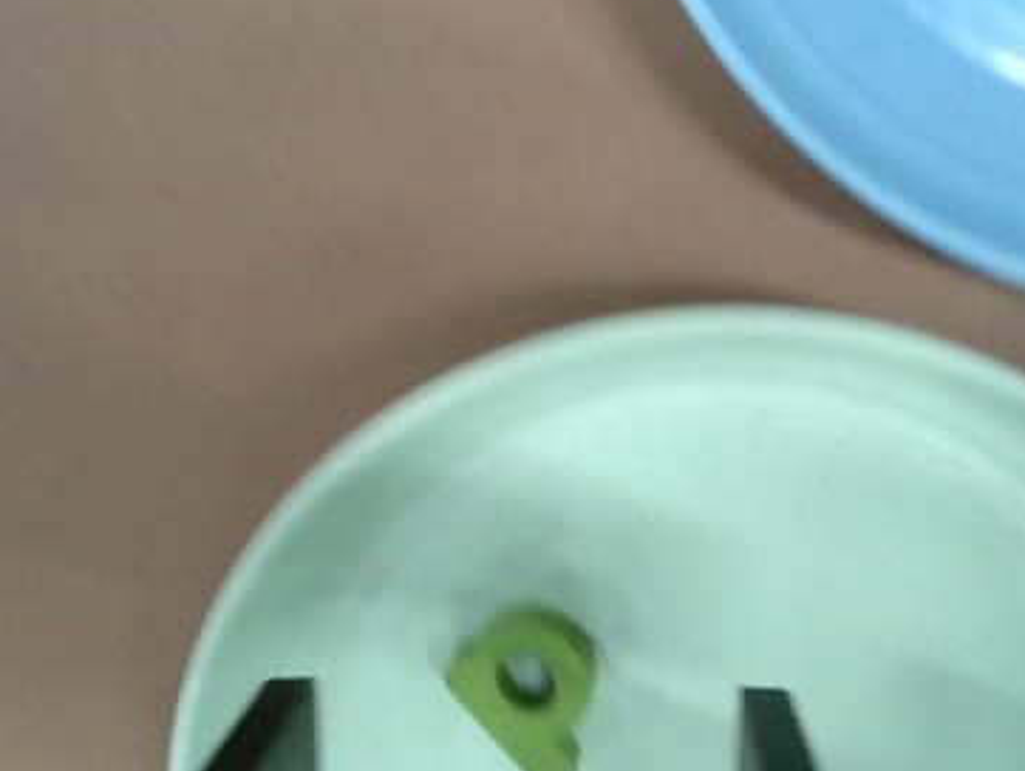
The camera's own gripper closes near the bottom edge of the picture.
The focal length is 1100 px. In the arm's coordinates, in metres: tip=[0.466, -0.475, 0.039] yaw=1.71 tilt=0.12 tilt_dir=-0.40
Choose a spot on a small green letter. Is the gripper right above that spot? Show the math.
Small green letter: at (530, 693)
Spot straight below the gripper: (548, 666)
Gap right in the picture ≈ -0.004 m
Gap up in the picture ≈ -0.007 m
Picture right, in the arm's axes = (cos(yaw), sin(yaw)) = (cos(1.71), sin(1.71)) = (-0.139, 0.990)
Picture up, in the arm's axes = (-sin(yaw), cos(yaw)) = (-0.990, -0.139)
Move = gap right · picture right + gap up · picture up = -0.004 · (-0.139, 0.990) + (-0.007) · (-0.990, -0.139) = (0.007, -0.003) m
Goal = tip + move = (0.466, -0.475) + (0.007, -0.003) = (0.473, -0.478) m
Length of the move = √(0.007² + (-0.003)²) = 0.008 m
Lined up (within 0.02 m)? 0.008 < 0.02, so yes
